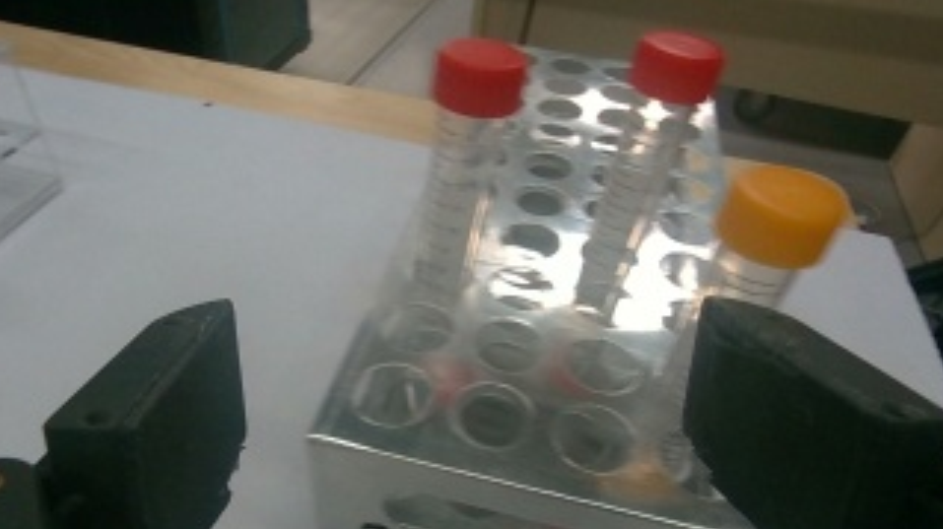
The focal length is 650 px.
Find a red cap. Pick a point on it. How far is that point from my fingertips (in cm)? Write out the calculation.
Where the fingertips would meet: pixel (470, 383), depth ≈ 11.2 cm
Red cap: pixel (483, 66), depth ≈ 13.6 cm
Forward = object depth − fingertip depth = 13.6 − 11.2 = 2.4 cm
Right of the fingertips ≈ 0.5 cm
Down from the fingertips ≈ -6.6 cm
Straight-line distance = √(forward² + right² + down²) = √(2.4² + 0.5² + (-6.6)²) = 7.0 cm
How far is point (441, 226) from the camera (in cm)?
16.9
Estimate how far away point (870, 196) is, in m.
1.711
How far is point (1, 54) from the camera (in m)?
0.274
